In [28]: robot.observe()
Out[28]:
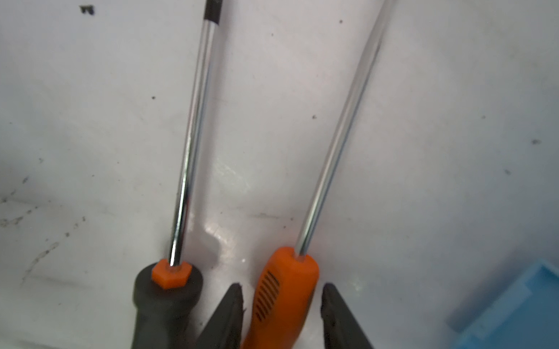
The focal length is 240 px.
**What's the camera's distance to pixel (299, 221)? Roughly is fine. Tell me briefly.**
The camera is 10 cm from pixel (299, 221).

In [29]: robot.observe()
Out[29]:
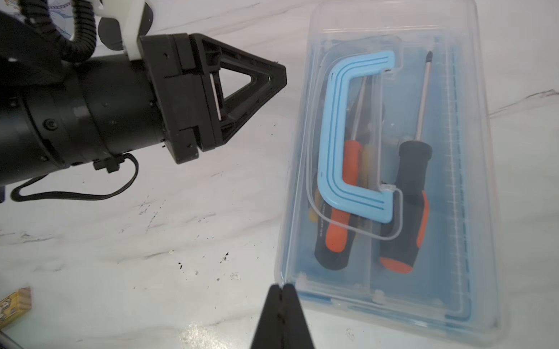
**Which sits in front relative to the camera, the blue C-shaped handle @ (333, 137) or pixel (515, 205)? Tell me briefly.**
It's the blue C-shaped handle @ (333, 137).

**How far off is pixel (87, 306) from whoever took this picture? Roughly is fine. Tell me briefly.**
Close to 33 cm.

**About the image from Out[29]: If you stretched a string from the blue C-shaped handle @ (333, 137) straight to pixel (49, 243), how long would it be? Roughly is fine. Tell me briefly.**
Best guess: 44 cm.

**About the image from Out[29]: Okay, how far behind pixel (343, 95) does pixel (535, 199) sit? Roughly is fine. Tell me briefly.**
About 6 cm.

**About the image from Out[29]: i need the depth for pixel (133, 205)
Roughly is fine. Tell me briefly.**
Its depth is about 35 cm.

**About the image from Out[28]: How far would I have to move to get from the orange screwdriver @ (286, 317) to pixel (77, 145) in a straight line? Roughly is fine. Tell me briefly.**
~10 cm

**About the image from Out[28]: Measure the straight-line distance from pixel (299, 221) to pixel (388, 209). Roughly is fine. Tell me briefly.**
Just about 4 cm.

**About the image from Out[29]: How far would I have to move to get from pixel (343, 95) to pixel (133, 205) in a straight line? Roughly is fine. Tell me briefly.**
32 cm

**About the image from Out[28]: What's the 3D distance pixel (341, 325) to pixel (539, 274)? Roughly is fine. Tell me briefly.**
It comes to 8 cm.

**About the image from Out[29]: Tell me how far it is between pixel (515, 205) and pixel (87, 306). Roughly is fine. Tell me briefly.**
Around 52 cm.

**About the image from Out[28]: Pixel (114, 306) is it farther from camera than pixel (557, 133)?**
yes

